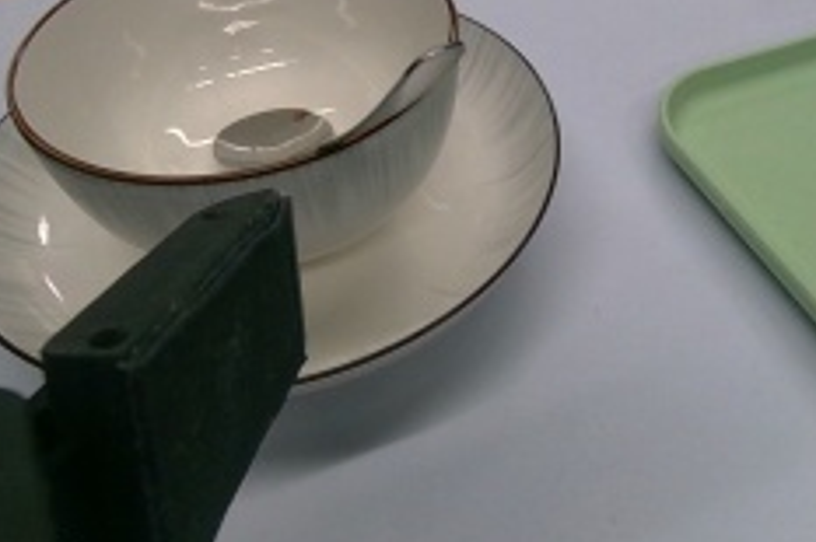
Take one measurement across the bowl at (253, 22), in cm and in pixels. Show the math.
Physical size ≈ 11.0 cm
Opposite edges: (12, 71), (448, 108)
Size in the image = √((448 - 12)² + (108 - 71)²) = 438 px
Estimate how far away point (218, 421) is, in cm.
7.6
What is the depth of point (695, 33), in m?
0.331
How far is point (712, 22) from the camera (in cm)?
33.7
